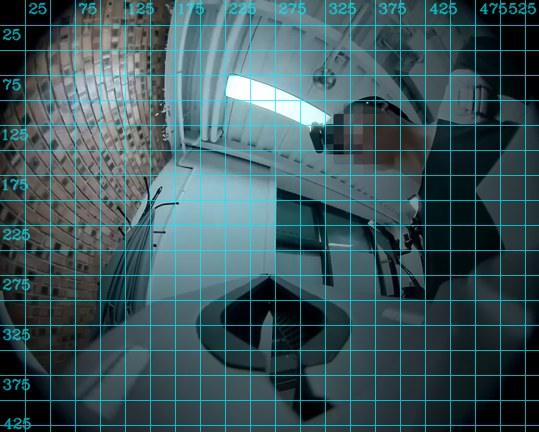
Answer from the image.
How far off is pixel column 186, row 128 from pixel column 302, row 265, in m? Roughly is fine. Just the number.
2.4
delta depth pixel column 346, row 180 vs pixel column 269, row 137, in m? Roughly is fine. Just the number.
0.5
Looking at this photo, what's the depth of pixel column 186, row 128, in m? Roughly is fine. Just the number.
1.3
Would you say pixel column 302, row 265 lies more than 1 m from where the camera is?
yes
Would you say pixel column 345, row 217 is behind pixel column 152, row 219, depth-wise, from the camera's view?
yes
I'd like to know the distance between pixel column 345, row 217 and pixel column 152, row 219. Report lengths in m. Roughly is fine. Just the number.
2.9
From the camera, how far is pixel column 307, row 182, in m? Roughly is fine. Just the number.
1.9
